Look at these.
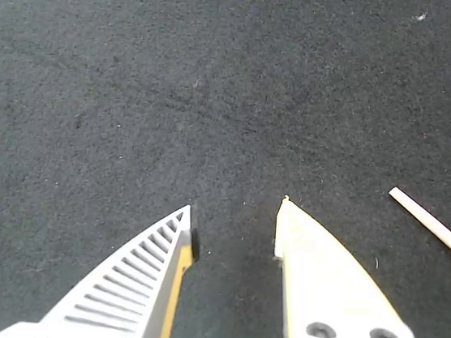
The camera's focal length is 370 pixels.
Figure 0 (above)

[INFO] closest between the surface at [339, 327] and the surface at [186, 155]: The surface at [339, 327]
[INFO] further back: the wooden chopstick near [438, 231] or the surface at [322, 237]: The wooden chopstick near [438, 231]
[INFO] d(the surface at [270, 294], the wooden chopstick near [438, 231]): 8.7 cm
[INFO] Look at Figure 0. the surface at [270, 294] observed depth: 16.6 cm
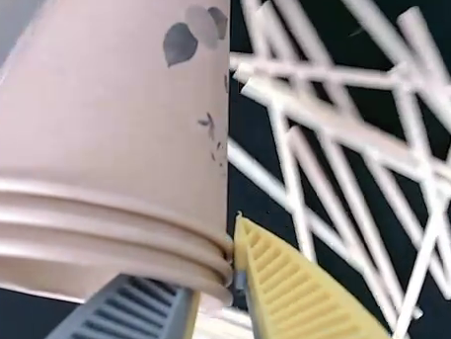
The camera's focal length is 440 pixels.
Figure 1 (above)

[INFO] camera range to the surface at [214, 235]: 10.9 cm
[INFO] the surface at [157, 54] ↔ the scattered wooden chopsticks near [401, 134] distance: 16.3 cm
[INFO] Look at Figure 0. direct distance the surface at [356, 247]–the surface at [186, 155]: 9.7 cm
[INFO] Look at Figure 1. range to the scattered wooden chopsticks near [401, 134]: 23.5 cm
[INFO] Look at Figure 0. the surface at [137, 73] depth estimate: 22.2 cm
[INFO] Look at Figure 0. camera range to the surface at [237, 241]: 17.5 cm
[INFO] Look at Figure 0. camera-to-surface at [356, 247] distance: 17.6 cm
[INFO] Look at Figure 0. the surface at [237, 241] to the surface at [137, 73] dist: 12.0 cm
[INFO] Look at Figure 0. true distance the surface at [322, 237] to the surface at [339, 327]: 3.8 cm
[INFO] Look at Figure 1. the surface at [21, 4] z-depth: 22.9 cm
